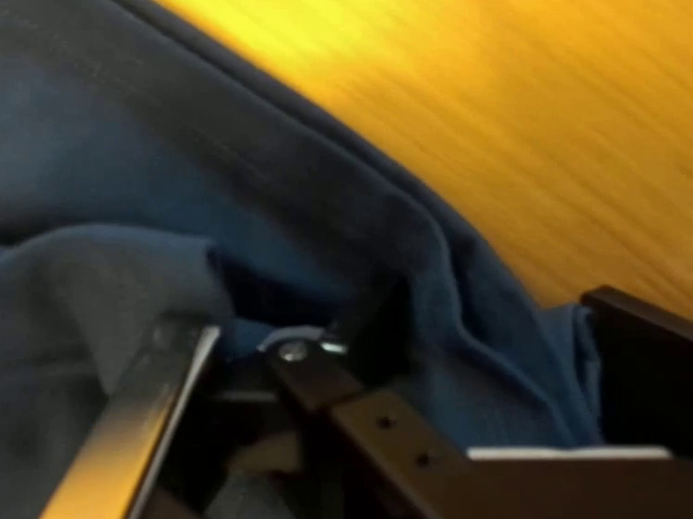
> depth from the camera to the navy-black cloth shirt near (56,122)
163 mm
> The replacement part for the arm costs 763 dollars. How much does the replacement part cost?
763 dollars
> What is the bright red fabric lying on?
The fabric is dark blue, not bright red, and it lies on a yellowish-brown wood-grain surface.
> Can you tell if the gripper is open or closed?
It's hard to tell, because the fabric and the edge of the photo hide parts of the gripper.
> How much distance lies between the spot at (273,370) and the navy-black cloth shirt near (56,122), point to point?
90 mm
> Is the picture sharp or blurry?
Somewhat blurry
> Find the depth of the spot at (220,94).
151 mm
